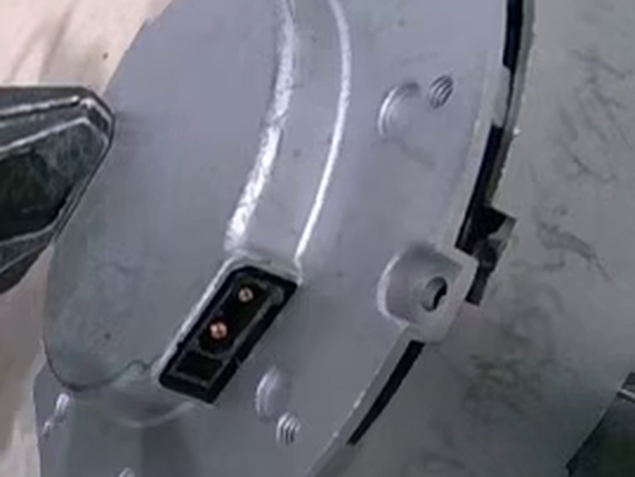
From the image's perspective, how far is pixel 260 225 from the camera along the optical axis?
0.296ft

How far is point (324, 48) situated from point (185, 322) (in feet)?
0.100

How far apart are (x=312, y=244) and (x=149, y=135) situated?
3.6 centimetres

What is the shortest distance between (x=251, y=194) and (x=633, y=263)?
0.034m

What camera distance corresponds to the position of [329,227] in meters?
0.089

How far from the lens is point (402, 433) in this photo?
84 mm

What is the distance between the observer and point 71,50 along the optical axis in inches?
9.44

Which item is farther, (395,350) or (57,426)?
(57,426)

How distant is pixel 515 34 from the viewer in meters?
0.083

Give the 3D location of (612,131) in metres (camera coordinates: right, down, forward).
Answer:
(0.025, -0.009, 0.087)

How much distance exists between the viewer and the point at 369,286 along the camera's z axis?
8.2 centimetres

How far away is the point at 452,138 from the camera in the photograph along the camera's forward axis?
0.081 m

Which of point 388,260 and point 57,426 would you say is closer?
point 388,260

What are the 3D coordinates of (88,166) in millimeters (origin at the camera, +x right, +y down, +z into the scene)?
(-31, -10, 125)

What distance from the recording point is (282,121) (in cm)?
9.2

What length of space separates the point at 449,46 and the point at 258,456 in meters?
0.041

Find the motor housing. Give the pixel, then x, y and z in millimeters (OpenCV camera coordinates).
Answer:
(518, 315), at (17, 7, 83)
